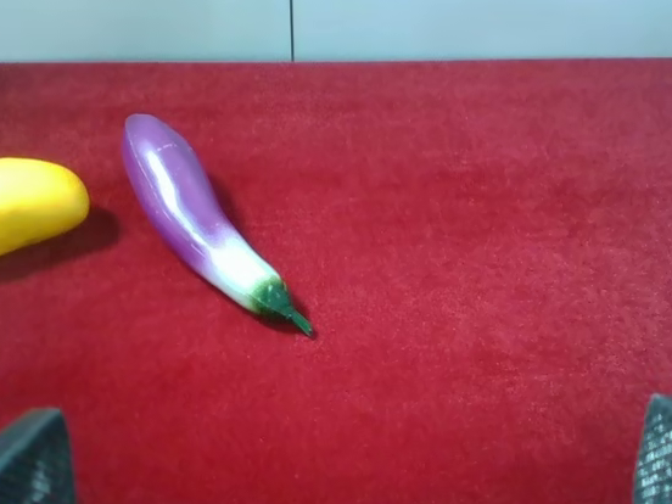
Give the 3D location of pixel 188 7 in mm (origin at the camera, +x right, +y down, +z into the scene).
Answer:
(-125, -206, 629)

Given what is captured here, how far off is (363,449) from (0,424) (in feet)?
0.67

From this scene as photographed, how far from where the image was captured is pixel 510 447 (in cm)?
40.5

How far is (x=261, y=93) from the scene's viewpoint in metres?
0.62

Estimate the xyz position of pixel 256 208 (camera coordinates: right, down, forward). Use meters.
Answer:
(-0.058, -0.031, 0.529)

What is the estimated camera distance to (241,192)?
54.0 cm

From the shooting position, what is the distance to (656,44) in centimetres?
68.0

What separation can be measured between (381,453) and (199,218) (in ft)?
0.62

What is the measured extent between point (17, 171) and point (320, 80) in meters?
0.27

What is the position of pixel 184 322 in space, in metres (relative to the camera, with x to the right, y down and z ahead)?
(-0.095, 0.044, 0.459)

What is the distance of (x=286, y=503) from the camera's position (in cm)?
38.2

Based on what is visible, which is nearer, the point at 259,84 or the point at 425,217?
the point at 425,217

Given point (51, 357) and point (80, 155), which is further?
point (80, 155)

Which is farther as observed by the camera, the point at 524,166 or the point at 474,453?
the point at 524,166

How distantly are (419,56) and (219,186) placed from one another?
24.3cm

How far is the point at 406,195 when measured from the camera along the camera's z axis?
0.54 meters

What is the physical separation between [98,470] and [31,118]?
325 mm

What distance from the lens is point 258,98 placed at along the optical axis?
0.62 m

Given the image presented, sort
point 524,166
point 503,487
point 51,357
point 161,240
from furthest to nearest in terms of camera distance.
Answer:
point 524,166 > point 161,240 > point 51,357 > point 503,487

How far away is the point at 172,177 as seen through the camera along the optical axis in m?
0.49

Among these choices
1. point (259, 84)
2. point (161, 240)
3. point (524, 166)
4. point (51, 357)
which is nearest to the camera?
point (51, 357)

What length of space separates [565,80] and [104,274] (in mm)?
415

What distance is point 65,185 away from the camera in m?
0.49
